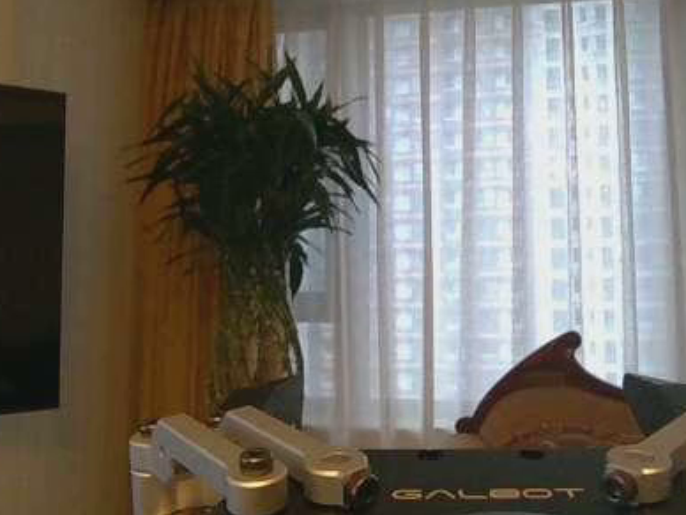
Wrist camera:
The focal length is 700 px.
Prompt: I'd like the distance from the camera to the point at column 487, row 207.
(a) 267 centimeters (b) 1846 centimeters (c) 508 centimeters (d) 969 centimeters
Response: (a)

Prompt: What's the camera depth reading for the point at column 98, row 427?
(a) 864 centimeters (b) 151 centimeters (c) 483 centimeters (d) 270 centimeters
Response: (d)

Prompt: Distance of the point at column 559, row 96 from the lens?
(a) 549 centimeters (b) 260 centimeters
Response: (b)

